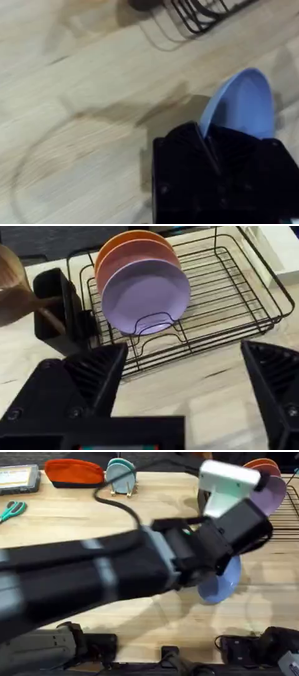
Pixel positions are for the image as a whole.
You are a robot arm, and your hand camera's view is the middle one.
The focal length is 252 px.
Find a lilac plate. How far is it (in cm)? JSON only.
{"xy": [146, 295], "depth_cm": 50.4}
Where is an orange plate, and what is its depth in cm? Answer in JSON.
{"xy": [130, 243], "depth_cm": 45.9}
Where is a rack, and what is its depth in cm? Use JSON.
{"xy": [233, 291], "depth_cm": 61.2}
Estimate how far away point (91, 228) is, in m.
2.096
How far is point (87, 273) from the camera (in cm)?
65.0
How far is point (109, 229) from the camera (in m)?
2.090
